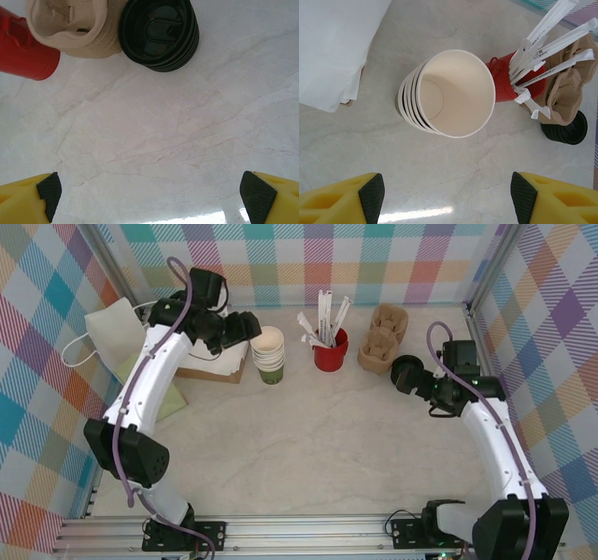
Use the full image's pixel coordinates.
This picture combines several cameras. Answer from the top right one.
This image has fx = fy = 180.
L/R offset to the stacked cups at x=455, y=93 - Right by 0.6 in.
TCP to the stacked cups at x=455, y=93 along tool axis - 7.8 in.
